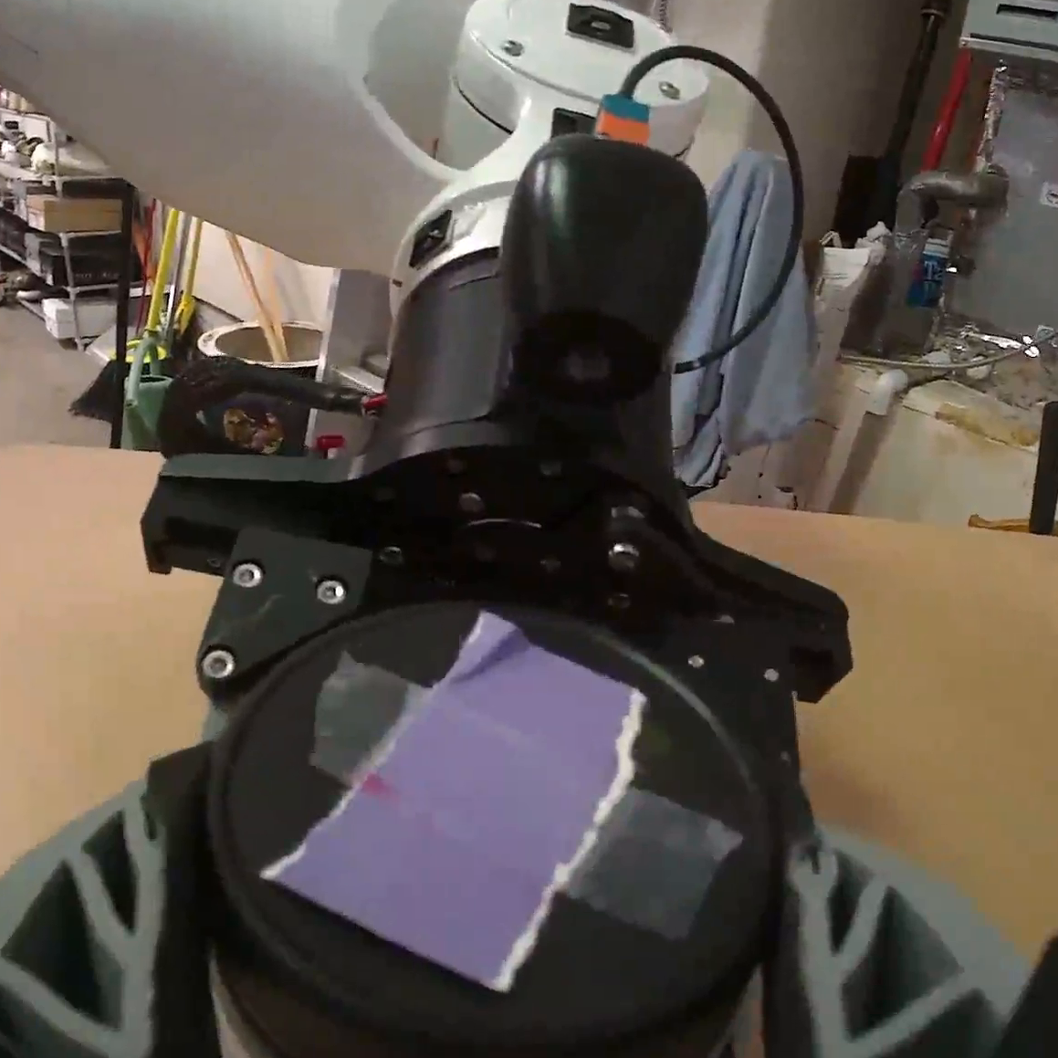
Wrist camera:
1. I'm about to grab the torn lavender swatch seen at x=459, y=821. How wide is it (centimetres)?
Around 2.8cm, I'd say.
